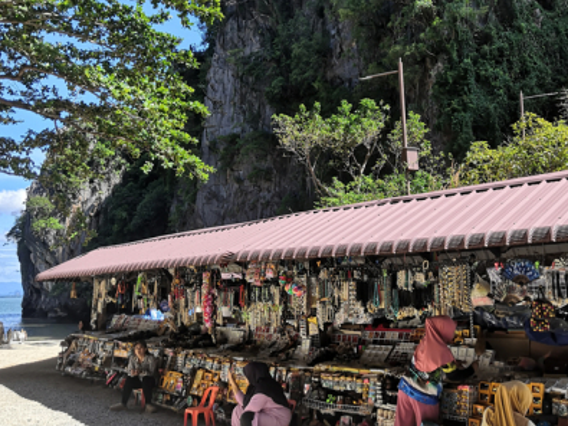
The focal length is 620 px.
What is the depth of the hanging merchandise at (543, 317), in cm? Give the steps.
Edges: (541, 298), (541, 332)
Physical span: about 38.7 cm
Apparent span = 332 - 298 = 34 px
Distance = focal length * physical span / apparent span = 620 * 38.7 / 34 = 705.7 cm
